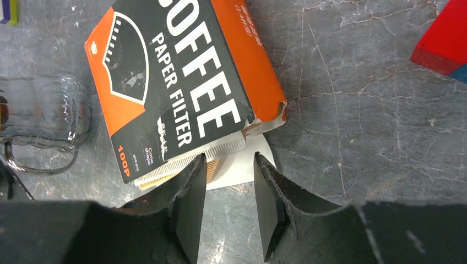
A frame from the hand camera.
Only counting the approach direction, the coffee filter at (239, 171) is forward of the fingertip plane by 0.015 m.
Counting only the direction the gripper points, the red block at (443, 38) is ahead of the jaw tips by 0.011 m.
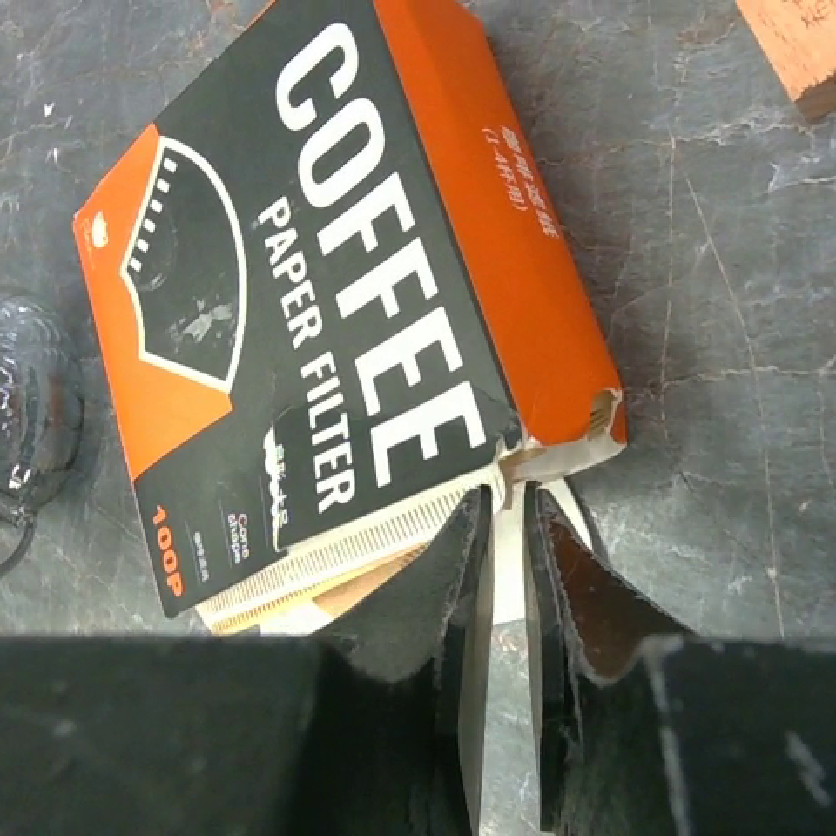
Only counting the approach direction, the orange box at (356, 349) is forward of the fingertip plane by 0.037 m.
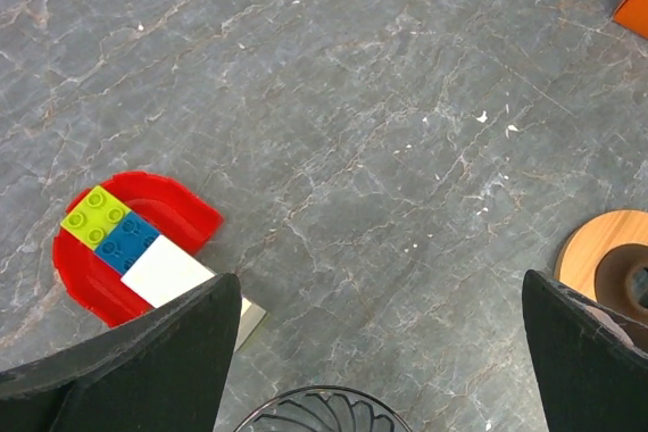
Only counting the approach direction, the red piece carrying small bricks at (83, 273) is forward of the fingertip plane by 0.092 m.
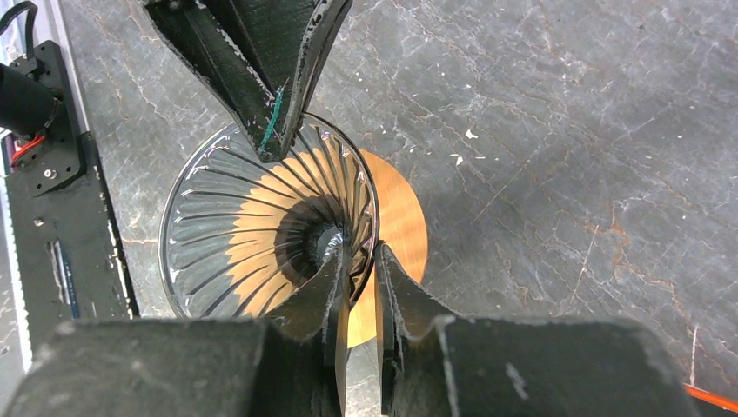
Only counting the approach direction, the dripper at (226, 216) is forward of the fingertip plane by 0.040 m.
